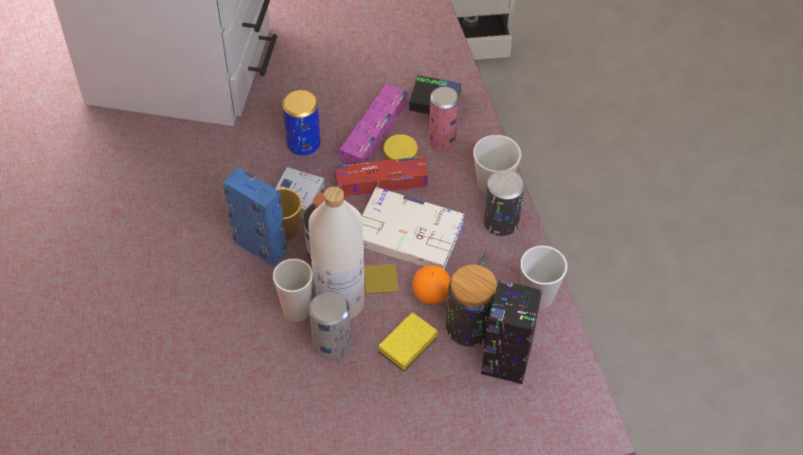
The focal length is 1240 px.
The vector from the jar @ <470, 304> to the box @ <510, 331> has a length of 0.09 m.
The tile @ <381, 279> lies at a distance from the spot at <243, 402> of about 0.33 m.
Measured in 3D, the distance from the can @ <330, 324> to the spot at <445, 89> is 0.54 m.
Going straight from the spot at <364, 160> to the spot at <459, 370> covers 0.47 m.
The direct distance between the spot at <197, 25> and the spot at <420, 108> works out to 0.48 m.
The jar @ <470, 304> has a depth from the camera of 2.03 m.
